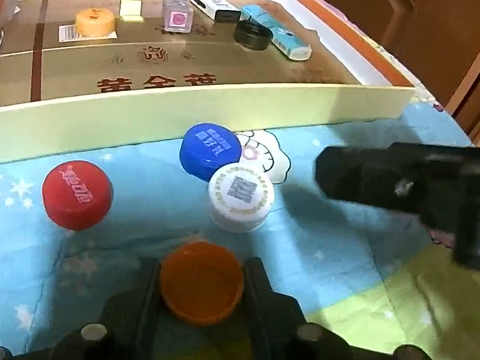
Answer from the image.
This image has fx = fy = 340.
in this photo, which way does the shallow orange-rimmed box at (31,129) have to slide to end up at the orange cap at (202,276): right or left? right
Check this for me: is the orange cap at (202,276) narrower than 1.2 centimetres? no
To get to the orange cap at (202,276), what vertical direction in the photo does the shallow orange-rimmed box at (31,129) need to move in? down
